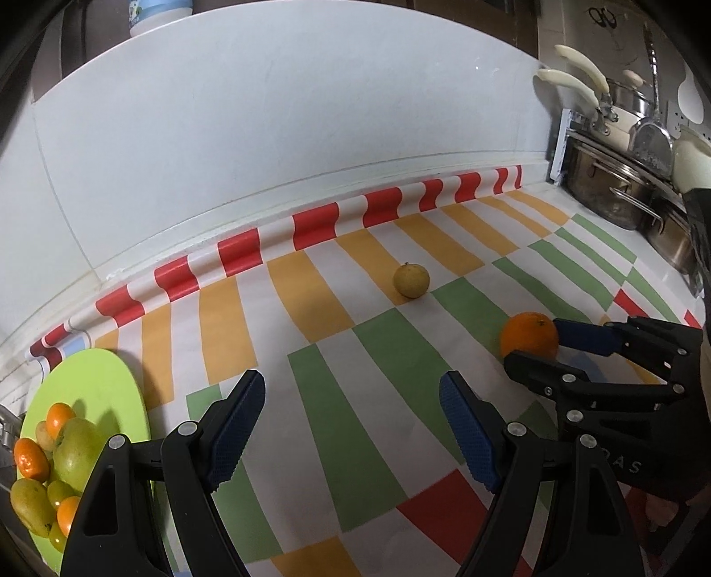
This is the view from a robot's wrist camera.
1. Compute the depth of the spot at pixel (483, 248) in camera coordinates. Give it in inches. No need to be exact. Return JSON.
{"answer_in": 10}
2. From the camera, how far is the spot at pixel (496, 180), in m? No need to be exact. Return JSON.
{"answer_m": 0.34}
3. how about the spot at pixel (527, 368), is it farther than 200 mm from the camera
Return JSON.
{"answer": false}
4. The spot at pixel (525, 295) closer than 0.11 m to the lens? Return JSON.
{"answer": false}
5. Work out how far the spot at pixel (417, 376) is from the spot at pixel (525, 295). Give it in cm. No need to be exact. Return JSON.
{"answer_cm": 13}
